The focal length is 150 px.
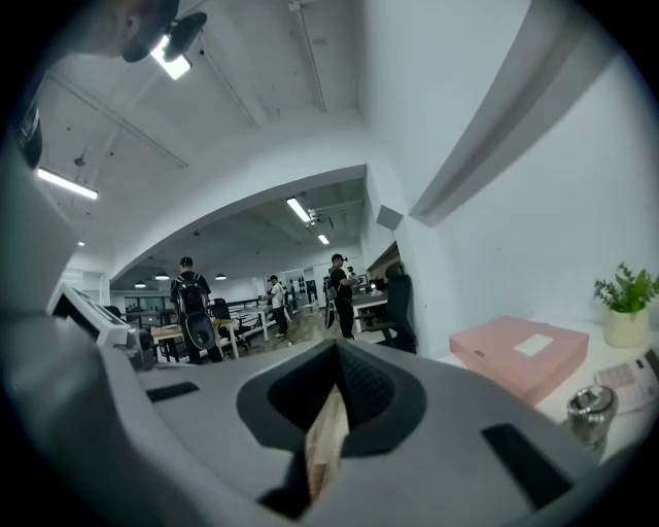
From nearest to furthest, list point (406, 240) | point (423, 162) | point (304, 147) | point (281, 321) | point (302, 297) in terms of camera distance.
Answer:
1. point (423, 162)
2. point (406, 240)
3. point (304, 147)
4. point (281, 321)
5. point (302, 297)

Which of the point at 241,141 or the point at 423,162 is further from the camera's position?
the point at 241,141

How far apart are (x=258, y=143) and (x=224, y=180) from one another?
660mm

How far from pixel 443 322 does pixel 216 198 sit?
2.76 meters

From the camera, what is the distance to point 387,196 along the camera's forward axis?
3.979 ft

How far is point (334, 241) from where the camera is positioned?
4803 mm

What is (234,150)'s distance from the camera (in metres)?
1.69

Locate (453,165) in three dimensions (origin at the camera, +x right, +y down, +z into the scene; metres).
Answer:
(0.570, -0.466, 0.567)

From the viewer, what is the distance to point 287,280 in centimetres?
471.3

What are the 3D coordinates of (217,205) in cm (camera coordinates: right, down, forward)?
(-148.7, -72.1, 163.7)

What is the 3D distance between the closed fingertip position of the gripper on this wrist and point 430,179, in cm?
94.6

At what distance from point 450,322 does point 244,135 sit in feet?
10.62

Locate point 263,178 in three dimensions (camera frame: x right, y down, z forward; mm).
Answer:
(-816, -950, 1551)

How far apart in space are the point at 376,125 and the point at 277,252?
4.23 meters

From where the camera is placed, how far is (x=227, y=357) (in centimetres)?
232.7

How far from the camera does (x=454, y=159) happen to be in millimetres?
526

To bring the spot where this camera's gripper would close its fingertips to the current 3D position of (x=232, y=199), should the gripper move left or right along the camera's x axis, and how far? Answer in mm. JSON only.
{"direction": "left", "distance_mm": 1231}

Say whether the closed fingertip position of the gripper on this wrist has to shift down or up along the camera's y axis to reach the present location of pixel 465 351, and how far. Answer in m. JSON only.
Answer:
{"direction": "down", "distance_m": 0.178}

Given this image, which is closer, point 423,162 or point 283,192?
point 423,162

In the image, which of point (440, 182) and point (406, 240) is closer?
point (440, 182)

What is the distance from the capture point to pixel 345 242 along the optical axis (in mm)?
4791

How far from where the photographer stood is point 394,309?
144.6cm

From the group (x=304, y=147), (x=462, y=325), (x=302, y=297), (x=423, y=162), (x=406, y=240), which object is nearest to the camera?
(x=423, y=162)

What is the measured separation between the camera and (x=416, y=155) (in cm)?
76.7

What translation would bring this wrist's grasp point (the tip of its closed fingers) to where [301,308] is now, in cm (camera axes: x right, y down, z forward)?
(-103.1, 137.1, 450.4)

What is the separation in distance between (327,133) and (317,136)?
0.407 feet

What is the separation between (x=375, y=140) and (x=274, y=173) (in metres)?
1.15
